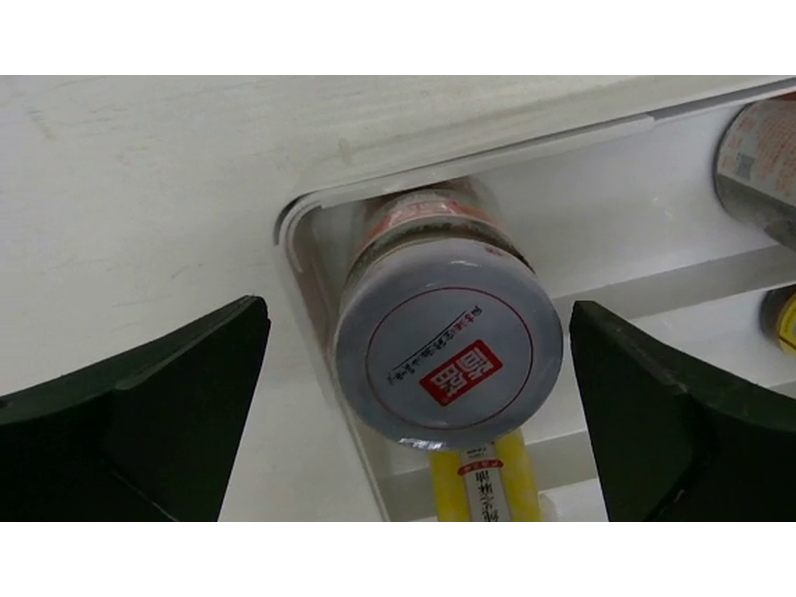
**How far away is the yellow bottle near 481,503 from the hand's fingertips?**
around 3.6 inches

